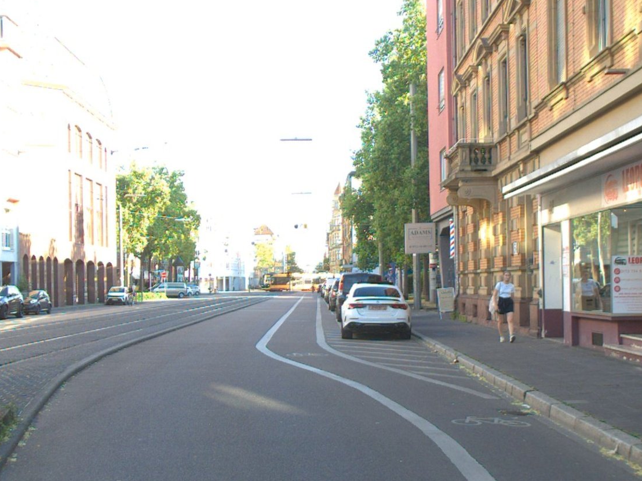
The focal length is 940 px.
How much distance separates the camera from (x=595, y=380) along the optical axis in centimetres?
1353

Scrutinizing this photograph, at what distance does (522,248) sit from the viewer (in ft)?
81.6

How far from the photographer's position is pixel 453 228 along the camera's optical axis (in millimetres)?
35752

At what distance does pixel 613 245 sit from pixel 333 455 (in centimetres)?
1306

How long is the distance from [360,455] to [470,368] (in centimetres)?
936

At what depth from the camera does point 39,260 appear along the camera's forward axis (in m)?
66.1

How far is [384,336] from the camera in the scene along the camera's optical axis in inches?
1073

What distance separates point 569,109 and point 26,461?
14.9 m

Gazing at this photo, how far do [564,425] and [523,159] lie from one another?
13547mm

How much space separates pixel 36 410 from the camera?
35.1 ft

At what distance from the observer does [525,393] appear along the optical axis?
506 inches

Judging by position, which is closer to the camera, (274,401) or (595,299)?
(274,401)

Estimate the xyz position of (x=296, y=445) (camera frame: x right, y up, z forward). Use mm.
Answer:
(-234, -1894, 8988)

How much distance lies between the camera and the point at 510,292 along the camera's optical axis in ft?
72.5

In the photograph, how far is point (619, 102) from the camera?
54.3ft

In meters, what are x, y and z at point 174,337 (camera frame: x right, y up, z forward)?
(-4.22, -2.66, 26.82)

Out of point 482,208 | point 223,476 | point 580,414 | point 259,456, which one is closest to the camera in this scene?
point 223,476

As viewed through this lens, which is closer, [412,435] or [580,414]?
[412,435]

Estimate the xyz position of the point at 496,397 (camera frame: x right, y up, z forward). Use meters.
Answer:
(2.53, -2.16, 13.49)

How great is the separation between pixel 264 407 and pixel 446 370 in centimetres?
628

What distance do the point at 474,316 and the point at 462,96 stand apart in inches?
305

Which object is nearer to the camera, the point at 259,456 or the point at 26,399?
the point at 259,456

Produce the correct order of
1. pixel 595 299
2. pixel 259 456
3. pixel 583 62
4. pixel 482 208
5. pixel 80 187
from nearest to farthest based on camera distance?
pixel 259 456 → pixel 583 62 → pixel 595 299 → pixel 482 208 → pixel 80 187
